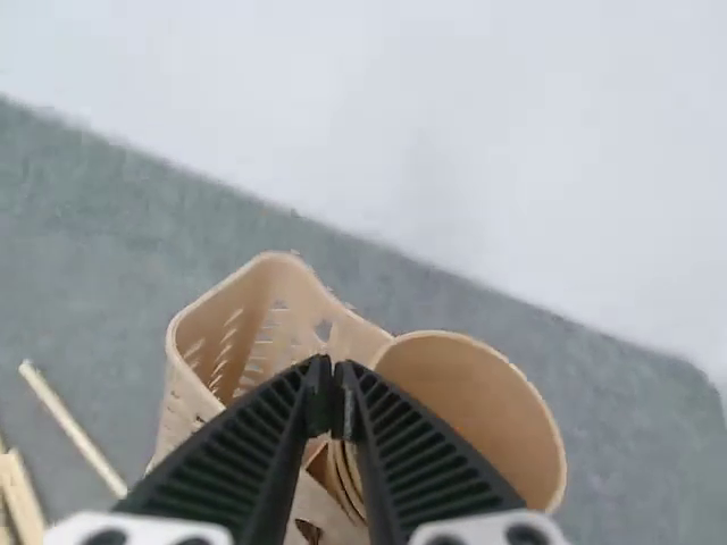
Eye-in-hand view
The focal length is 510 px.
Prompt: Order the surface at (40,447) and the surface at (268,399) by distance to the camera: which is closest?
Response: the surface at (268,399)

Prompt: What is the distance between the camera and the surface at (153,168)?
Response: 46.0 centimeters

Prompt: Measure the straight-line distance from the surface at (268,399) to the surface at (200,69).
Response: 36.4 centimeters

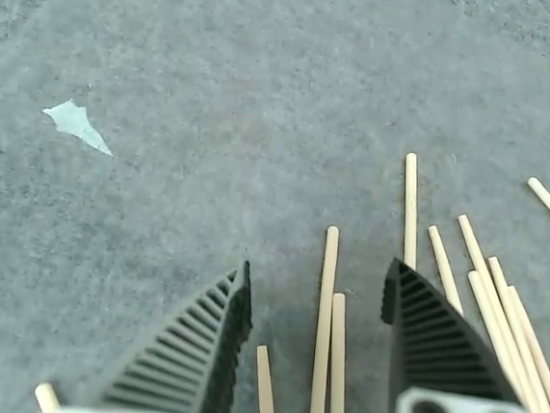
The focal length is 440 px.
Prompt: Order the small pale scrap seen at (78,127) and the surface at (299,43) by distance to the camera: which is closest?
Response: the small pale scrap seen at (78,127)

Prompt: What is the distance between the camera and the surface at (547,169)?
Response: 22.1 centimeters

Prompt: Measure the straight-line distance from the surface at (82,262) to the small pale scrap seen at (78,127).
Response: 5.1 centimeters

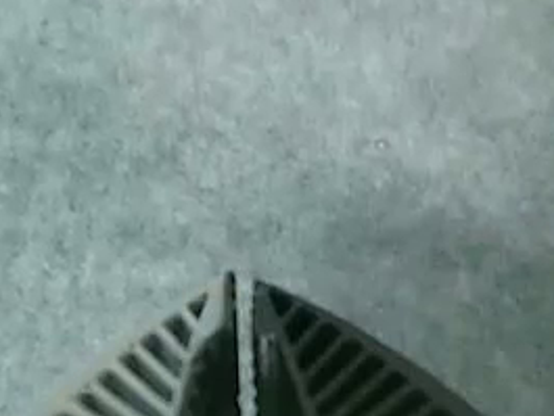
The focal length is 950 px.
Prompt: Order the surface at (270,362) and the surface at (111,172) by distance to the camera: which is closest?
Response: the surface at (270,362)

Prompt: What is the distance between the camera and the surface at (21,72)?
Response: 15.5 centimeters

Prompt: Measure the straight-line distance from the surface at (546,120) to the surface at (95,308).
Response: 8.0 centimeters

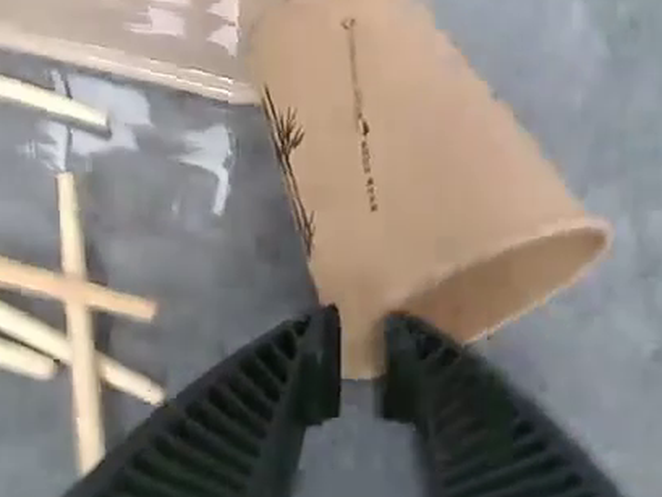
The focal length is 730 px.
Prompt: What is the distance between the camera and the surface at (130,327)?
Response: 20.1 centimeters

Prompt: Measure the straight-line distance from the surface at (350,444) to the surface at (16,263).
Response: 9.7 centimeters

